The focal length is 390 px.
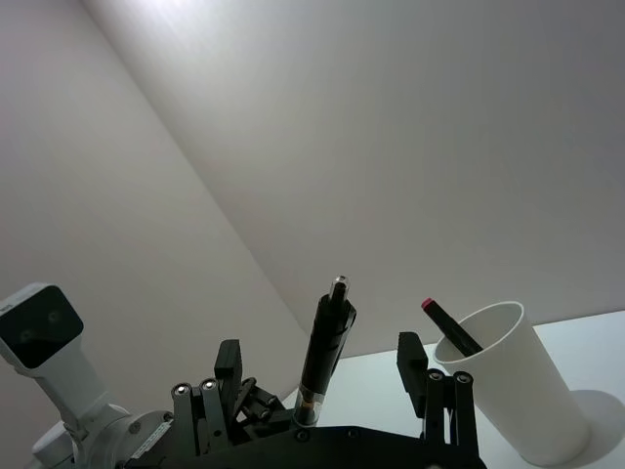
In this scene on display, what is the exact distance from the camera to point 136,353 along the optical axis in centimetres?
82.6

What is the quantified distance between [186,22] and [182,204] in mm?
413

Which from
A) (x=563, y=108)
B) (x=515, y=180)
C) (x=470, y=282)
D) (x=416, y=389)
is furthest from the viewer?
(x=470, y=282)

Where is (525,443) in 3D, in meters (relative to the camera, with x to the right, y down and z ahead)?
(0.177, 0.171, 0.312)

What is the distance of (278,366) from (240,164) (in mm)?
505

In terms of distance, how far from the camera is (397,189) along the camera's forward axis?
580 millimetres

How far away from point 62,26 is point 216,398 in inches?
45.66

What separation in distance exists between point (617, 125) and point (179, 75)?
0.82m

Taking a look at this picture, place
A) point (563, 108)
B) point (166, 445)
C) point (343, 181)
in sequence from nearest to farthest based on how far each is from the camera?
point (166, 445)
point (563, 108)
point (343, 181)

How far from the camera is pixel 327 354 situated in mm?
142

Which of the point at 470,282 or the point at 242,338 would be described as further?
the point at 242,338

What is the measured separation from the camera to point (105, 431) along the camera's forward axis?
0.943ft

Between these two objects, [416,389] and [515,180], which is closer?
[416,389]

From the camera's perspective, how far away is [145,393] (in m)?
0.81

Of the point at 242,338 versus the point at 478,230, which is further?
the point at 242,338

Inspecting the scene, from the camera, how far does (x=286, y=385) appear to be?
3.140 ft

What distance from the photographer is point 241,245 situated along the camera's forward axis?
3.329 ft

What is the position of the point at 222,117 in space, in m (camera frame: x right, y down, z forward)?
(-0.190, -0.252, 0.825)

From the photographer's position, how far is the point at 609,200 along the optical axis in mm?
391

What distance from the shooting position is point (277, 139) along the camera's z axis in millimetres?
725

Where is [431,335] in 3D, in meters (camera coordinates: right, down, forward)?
(0.214, 0.178, 0.680)

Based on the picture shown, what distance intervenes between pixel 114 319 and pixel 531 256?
31.18 inches

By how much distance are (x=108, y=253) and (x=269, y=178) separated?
1.312 ft
